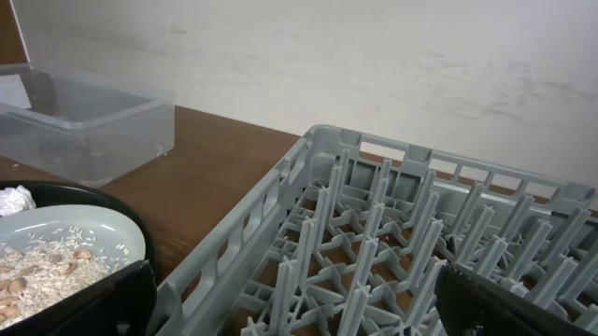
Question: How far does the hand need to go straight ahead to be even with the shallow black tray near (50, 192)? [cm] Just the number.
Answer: 25.4

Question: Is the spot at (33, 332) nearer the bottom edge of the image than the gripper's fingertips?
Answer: yes

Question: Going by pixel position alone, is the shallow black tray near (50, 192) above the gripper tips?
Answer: yes

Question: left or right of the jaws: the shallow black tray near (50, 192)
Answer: left

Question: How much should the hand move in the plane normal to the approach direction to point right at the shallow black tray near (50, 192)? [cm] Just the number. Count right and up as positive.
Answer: [-30.8, -11.3]

